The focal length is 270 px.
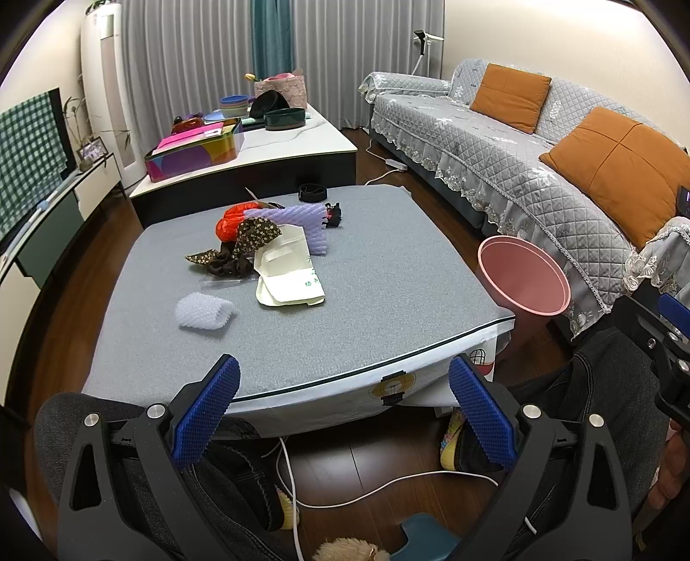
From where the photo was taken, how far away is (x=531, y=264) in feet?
1.84

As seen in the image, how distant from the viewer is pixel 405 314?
372 millimetres

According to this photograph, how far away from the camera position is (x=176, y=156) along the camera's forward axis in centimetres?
48.5

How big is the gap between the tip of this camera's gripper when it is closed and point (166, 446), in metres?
0.09

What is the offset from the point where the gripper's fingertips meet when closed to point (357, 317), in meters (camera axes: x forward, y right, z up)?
(0.237, 0.017, -0.015)

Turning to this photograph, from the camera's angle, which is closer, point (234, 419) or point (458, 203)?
point (234, 419)

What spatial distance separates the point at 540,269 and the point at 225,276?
0.71 meters

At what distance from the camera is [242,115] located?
85.9 cm

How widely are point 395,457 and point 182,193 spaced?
772mm

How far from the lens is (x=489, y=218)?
2.793ft

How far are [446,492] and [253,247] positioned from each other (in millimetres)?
612

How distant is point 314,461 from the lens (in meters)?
0.47

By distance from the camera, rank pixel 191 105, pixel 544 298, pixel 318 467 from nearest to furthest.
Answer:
pixel 318 467, pixel 544 298, pixel 191 105

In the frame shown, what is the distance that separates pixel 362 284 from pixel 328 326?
93 mm

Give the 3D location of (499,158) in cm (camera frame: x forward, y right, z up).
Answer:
(71.8, 51.7, 41.5)

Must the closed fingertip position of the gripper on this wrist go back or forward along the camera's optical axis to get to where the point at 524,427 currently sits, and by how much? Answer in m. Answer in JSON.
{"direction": "back", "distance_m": 0.071}

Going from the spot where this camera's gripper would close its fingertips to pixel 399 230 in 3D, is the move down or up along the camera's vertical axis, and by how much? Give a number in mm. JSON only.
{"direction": "up", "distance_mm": 137}

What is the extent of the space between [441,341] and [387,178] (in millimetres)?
1252

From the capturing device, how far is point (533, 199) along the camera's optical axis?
2.040ft

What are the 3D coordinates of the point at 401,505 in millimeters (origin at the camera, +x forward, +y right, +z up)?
(390, 114, -455)

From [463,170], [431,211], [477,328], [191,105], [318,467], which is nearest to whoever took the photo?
[477,328]

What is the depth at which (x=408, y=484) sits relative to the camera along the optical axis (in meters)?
0.42

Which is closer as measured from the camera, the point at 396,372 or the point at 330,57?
the point at 396,372

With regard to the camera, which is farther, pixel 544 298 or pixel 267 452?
pixel 544 298

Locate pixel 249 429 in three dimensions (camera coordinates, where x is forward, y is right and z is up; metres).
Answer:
(0.317, -0.136, -0.209)

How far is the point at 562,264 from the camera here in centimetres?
56.0

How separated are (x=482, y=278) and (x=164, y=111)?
2.57m
